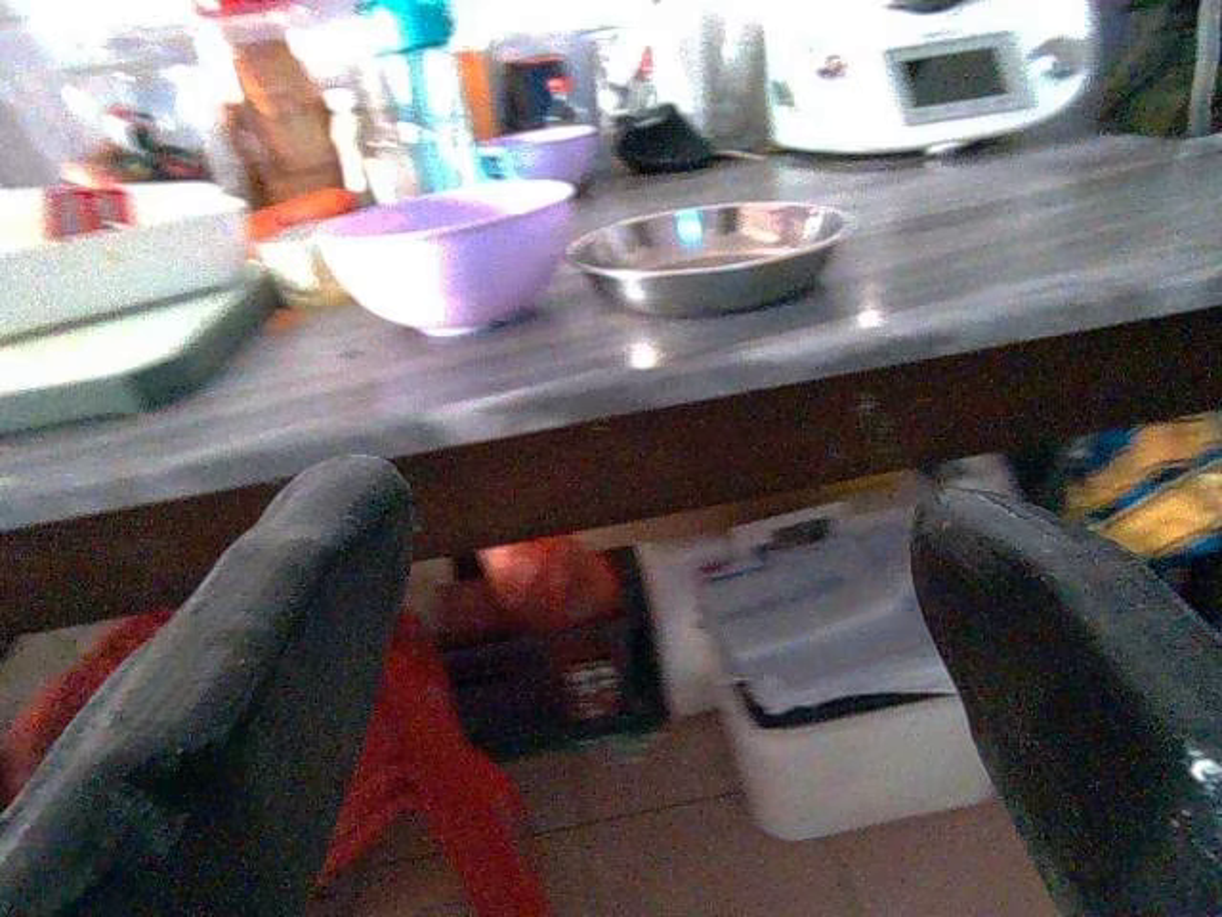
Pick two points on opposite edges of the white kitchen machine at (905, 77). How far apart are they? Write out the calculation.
Actual size ≈ 29.0 cm
Opposite edges: (768, 77), (1089, 77)
Apparent size = 1089 - 768 = 321 px
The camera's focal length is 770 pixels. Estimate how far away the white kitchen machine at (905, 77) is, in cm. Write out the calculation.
Distance from the camera = focal length * actual size / apparent size = 770 * 29.0 / 321 = 69.6 cm
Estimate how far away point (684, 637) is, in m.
0.981
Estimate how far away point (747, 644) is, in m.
0.833
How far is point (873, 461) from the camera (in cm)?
39.9
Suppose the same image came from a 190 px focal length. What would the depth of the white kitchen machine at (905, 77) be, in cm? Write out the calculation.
Distance from the camera = focal length * actual size / apparent size = 190 * 29.0 / 321 = 17.2 cm
